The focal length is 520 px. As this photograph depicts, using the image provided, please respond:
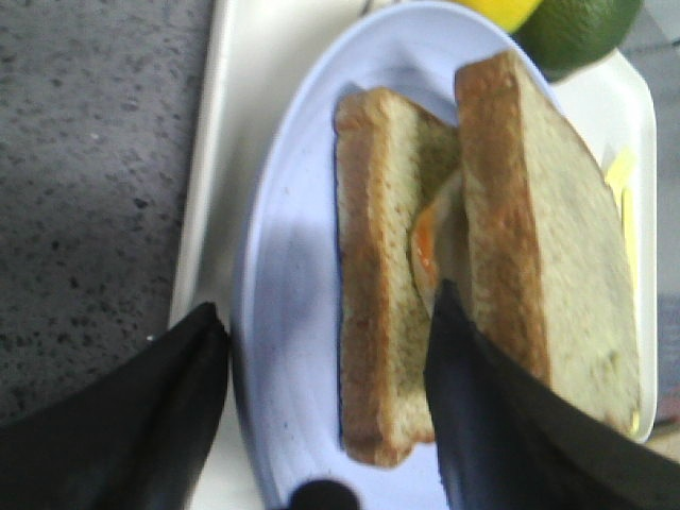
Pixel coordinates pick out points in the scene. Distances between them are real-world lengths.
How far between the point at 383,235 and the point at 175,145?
0.218 ft

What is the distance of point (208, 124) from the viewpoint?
14.5 cm

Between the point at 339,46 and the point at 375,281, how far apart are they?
0.240 ft

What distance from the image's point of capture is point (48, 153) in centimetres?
12.8

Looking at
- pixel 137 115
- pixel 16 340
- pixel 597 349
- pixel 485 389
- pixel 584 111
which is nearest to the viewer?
pixel 485 389

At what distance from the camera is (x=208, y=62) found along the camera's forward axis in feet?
0.49

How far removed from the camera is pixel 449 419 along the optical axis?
10.8 cm

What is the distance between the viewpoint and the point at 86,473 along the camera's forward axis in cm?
6.2

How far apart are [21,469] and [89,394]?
1.7cm

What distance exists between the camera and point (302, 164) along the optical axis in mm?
160

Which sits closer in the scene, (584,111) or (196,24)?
(196,24)

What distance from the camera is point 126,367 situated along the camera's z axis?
87 millimetres

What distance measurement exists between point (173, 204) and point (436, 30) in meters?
0.11

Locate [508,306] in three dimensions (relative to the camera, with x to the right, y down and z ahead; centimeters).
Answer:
(4.5, 2.0, 14.2)

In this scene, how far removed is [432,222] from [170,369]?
0.10 metres

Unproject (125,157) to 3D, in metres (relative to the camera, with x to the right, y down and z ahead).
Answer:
(-0.058, -0.020, 0.141)

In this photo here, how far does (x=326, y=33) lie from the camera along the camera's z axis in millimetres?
190

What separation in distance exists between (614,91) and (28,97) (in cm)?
39.0

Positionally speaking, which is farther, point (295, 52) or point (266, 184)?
point (295, 52)

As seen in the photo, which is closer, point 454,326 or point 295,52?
point 454,326

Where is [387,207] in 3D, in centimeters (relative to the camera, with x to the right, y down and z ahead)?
(1.4, -0.7, 16.0)

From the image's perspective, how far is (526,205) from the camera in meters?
0.15

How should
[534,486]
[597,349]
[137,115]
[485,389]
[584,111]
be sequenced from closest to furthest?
[534,486], [485,389], [137,115], [597,349], [584,111]
